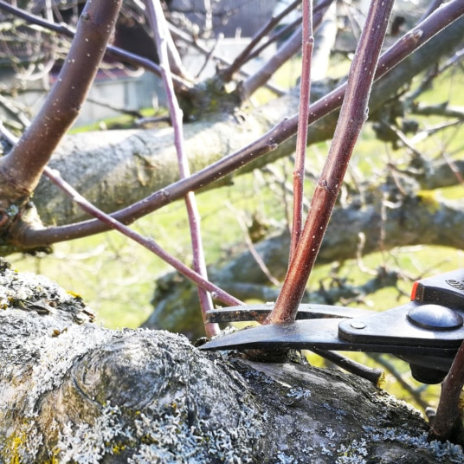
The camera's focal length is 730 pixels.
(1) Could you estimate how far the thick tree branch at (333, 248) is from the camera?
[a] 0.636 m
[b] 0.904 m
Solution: a
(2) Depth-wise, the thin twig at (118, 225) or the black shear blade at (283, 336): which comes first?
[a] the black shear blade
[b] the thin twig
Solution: a
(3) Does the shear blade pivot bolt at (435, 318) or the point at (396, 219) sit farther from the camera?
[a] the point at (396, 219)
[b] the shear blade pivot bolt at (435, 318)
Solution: a
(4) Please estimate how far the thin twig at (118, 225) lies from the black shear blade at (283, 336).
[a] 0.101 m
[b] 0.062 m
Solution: a
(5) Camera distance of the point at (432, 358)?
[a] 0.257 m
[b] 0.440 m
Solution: a
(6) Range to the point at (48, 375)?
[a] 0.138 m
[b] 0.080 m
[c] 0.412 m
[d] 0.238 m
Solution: d
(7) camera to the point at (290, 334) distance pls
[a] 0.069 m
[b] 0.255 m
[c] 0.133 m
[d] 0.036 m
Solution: b
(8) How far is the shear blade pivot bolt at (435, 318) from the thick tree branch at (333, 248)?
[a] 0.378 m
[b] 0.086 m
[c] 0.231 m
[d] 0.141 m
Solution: a
